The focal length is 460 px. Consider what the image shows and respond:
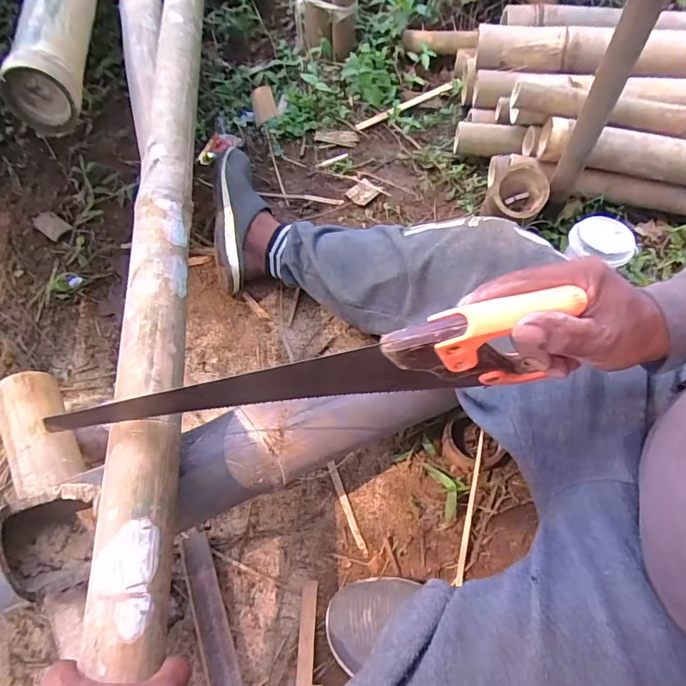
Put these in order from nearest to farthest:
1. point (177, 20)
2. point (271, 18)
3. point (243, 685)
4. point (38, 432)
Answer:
point (243, 685)
point (38, 432)
point (177, 20)
point (271, 18)

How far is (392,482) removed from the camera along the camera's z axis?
60.6cm

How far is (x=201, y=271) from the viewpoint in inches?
31.52

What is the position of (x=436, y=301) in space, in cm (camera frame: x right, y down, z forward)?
(11.3, -5.0, 55.9)

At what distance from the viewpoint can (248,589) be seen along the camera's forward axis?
0.549 metres

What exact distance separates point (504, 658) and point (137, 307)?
16.79 inches

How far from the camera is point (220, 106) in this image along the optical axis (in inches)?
39.23

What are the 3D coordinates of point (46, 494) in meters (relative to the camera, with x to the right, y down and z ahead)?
(-0.293, 0.150, 0.455)

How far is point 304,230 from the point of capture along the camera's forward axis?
70.1 centimetres

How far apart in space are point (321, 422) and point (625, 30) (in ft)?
1.799

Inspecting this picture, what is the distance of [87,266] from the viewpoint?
818 mm

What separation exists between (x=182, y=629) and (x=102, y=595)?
8.93 inches

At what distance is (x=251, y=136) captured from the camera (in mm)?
969

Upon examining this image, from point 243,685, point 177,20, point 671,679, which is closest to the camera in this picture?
point 671,679

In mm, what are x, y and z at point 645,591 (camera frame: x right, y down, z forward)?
(175, 144, 262)

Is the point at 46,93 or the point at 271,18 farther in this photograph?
the point at 271,18

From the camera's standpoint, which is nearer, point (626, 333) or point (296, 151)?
point (626, 333)

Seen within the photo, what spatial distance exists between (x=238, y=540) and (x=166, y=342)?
28.2cm

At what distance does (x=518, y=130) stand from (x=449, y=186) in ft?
0.505

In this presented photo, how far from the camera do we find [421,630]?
0.211 metres

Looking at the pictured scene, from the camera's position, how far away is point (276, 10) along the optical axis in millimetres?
1105

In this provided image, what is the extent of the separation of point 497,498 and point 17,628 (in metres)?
0.604

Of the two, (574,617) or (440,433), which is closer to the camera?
(574,617)
